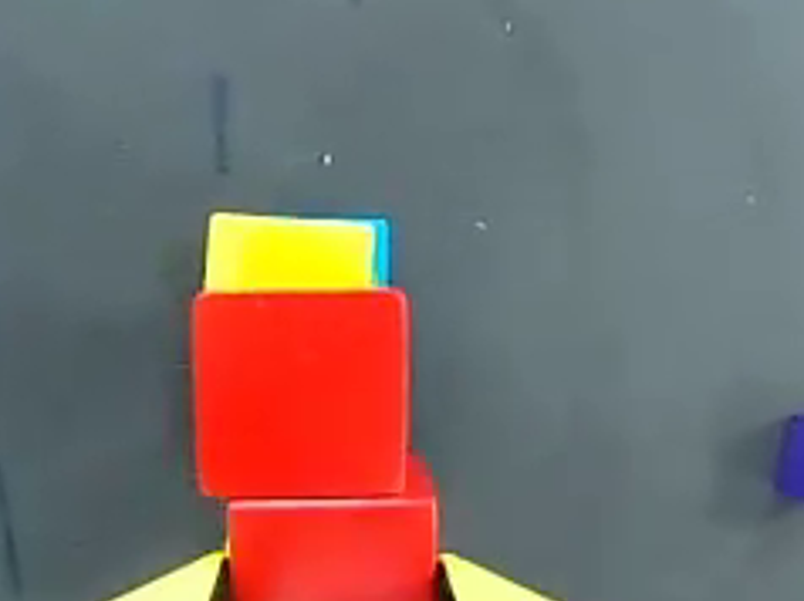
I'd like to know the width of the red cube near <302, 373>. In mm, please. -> 30
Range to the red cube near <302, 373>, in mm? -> 97
